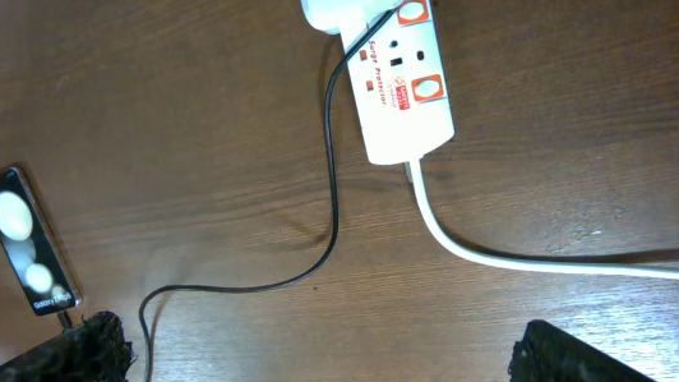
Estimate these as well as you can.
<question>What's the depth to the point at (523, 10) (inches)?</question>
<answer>That's 11.6 in.</answer>
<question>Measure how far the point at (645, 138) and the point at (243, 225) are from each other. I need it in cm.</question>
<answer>About 32.3 cm apart.</answer>
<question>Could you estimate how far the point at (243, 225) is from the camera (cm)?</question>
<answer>That's 38.3 cm.</answer>
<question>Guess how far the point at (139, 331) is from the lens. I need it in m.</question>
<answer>Estimated at 0.441 m.</answer>
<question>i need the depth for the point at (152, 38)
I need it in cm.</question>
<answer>It's roughly 36.7 cm from the lens.</answer>
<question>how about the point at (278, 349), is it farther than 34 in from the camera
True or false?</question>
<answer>False</answer>
